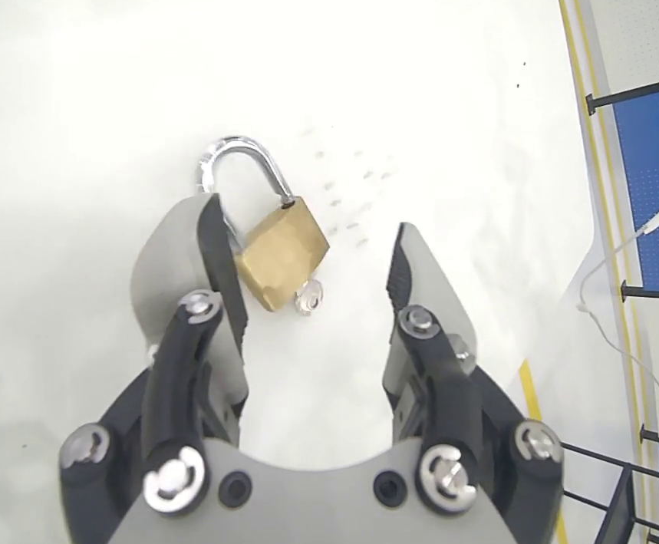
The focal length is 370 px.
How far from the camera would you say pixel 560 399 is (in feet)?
7.265

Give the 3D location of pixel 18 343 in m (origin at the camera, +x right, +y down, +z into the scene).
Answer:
(-0.102, 0.024, 0.117)

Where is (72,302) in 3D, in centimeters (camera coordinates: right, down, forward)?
(-9.0, 1.1, 12.6)

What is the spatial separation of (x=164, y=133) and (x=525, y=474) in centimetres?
15.4

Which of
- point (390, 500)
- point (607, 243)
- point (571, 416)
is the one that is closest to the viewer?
point (390, 500)

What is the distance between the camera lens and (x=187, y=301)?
9.1cm

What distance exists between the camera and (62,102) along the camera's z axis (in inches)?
4.60

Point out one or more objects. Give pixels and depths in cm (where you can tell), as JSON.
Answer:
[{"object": "worktop", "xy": [77, 60], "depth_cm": 11.8}, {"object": "key", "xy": [308, 296]}, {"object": "padlock", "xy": [283, 253], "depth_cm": 16.0}]

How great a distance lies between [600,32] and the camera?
6.982ft

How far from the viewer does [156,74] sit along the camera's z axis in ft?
0.442

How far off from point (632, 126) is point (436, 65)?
2984 millimetres

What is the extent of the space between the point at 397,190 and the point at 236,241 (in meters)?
0.118

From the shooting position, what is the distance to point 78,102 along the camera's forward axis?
12.0cm

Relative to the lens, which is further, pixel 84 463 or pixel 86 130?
pixel 86 130

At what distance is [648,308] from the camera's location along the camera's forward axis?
2.949m

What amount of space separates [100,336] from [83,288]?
0.019m

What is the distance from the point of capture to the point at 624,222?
8.787 ft

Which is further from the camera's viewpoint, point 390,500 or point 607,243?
point 607,243
